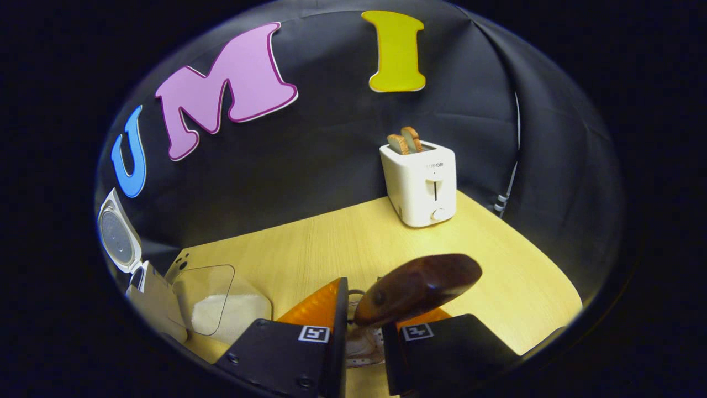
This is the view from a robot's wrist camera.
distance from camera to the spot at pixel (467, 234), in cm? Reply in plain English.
In this image, the depth of the spot at pixel (467, 234) is roughly 30.4 cm.
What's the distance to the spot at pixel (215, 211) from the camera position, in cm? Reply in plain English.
The distance between the lens and the spot at pixel (215, 211) is 40.8 cm.
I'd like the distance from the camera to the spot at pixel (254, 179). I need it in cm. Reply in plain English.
From the viewpoint of this photo, the spot at pixel (254, 179) is 39.3 cm away.
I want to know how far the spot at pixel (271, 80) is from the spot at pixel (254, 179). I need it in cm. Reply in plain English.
As the crow flies, the spot at pixel (271, 80) to the spot at pixel (254, 179) is 27.2 cm.
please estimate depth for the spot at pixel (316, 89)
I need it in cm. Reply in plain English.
From the viewpoint of this photo, the spot at pixel (316, 89) is 29.4 cm away.
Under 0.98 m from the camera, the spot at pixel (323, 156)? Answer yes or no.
yes
